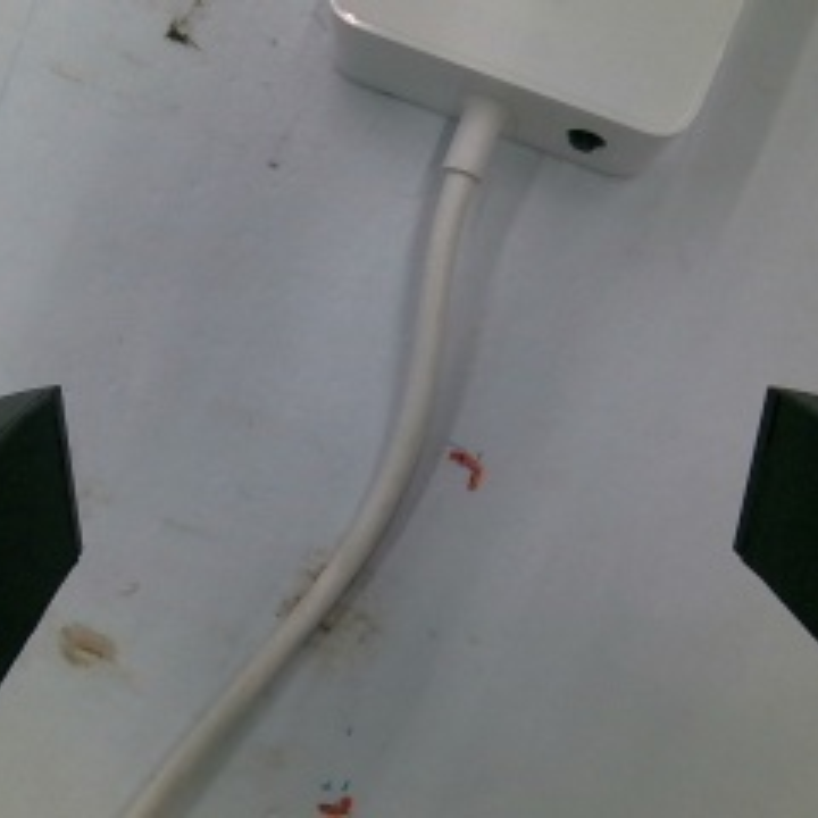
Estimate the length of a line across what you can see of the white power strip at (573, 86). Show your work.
Actual size: about 7.7 cm
Edge pixels: (373, 86), (707, 86)
Apparent size = 707 - 373 = 334 px
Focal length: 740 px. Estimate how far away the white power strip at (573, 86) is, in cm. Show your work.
Distance from the camera = focal length * actual size / apparent size = 740 * 7.7 / 334 = 17.1 cm
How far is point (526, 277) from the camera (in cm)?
18.7
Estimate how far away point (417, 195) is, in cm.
18.9
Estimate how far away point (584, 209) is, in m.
0.186
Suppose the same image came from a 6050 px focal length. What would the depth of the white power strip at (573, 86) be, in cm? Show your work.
Distance from the camera = focal length * actual size / apparent size = 6050 * 7.7 / 334 = 139.5 cm
